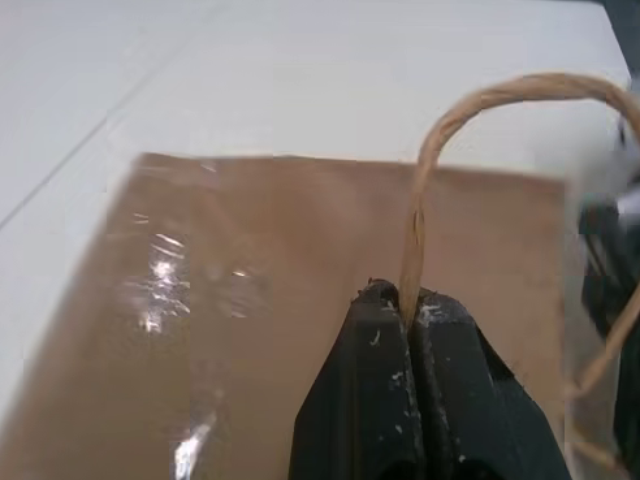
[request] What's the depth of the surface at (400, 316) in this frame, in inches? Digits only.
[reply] 3.1
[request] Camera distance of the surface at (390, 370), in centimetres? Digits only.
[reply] 6.6
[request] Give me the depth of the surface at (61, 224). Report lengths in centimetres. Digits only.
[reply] 32.1
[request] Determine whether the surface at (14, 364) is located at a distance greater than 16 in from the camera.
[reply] no
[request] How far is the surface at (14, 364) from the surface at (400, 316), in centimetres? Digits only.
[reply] 23.5
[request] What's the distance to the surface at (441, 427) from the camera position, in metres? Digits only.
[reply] 0.058
